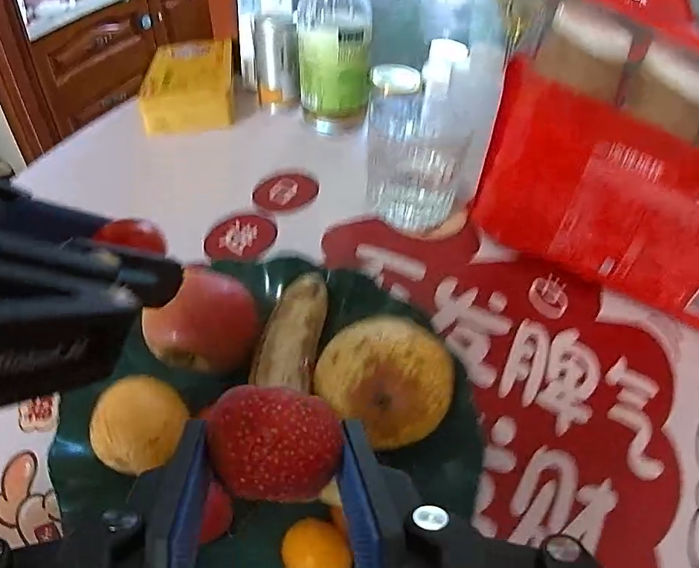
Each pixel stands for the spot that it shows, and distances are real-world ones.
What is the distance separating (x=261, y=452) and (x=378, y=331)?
0.136 metres

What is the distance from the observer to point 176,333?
8.89 inches

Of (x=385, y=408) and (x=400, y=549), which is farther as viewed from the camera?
(x=385, y=408)

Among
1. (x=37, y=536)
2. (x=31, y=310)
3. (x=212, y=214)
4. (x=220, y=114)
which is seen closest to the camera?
(x=31, y=310)

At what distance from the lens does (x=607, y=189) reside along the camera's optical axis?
0.906 ft

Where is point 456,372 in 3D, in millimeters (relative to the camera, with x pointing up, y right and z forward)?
(-50, 63, 255)

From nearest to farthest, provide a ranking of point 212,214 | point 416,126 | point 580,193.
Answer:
point 580,193 < point 212,214 < point 416,126

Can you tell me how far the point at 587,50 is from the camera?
0.748 feet

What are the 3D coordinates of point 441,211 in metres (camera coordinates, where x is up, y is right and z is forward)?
(0.060, 0.077, 0.370)

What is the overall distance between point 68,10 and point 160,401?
1.270 meters

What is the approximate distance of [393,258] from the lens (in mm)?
348

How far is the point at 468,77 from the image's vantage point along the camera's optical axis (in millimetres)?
361

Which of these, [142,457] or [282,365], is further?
[282,365]

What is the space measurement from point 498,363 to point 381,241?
13.2 cm

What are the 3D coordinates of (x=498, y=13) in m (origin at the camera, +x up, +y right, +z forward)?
(0.280, 0.166, 0.396)

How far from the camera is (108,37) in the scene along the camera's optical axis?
1100 mm

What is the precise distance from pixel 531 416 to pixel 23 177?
54.3cm

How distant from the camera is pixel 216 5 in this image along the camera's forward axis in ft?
1.666

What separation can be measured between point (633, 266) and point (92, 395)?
394 mm

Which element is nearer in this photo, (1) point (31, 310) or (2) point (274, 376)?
(1) point (31, 310)

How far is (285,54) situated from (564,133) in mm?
308

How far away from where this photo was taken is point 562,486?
238 millimetres

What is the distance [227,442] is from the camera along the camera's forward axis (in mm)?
96
